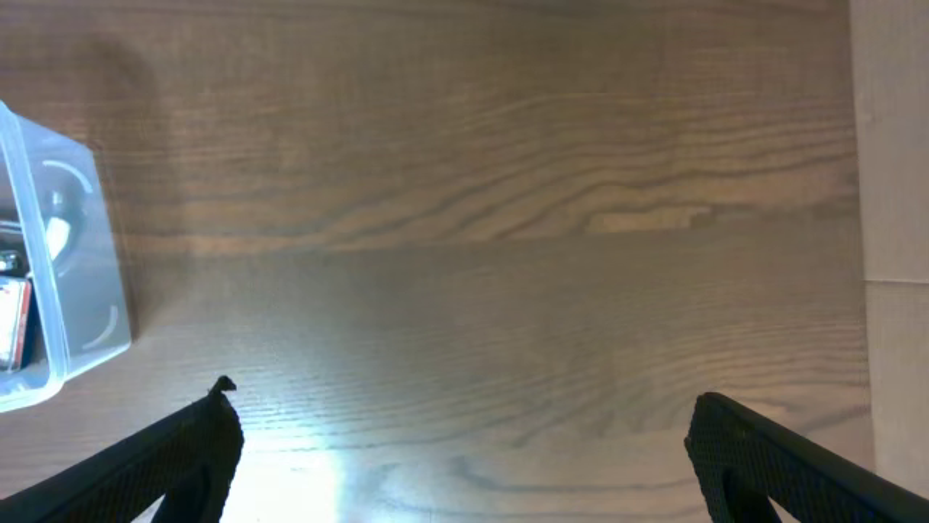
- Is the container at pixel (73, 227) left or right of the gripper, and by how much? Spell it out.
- Left by twenty-nine centimetres.
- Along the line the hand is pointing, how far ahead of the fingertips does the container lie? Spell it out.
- Twenty-five centimetres.
